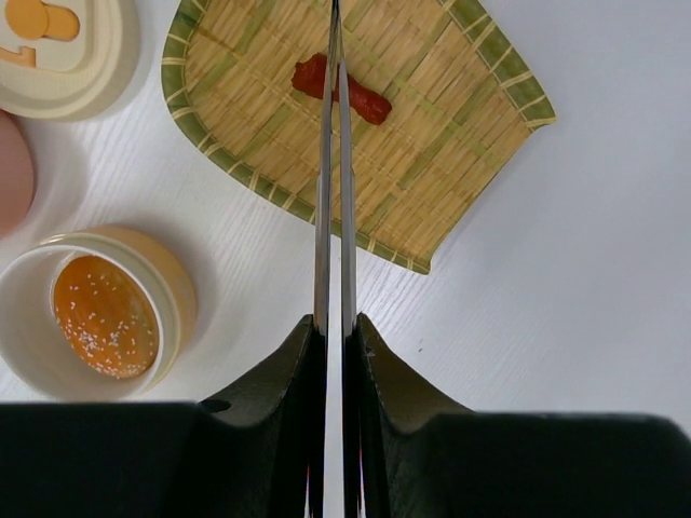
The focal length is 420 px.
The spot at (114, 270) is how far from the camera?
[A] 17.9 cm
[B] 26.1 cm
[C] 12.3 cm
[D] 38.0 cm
B
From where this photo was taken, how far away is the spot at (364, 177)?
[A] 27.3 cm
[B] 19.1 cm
A
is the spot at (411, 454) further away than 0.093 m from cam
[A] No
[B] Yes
A
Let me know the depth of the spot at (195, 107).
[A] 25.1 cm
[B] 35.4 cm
A
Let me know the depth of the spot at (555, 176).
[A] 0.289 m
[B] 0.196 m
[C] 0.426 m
A
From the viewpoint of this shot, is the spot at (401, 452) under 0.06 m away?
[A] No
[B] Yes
B
